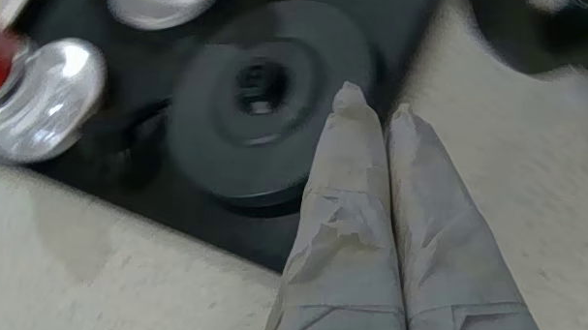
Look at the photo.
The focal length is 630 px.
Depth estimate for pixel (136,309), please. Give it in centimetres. I'd estimate 37.2 cm.
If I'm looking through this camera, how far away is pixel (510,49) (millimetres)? 220 mm.
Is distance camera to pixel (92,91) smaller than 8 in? No.
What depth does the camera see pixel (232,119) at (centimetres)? Somewhere near 37.7 cm.
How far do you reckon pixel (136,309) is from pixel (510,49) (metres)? It's about 0.261 m.
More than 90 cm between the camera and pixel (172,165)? No.
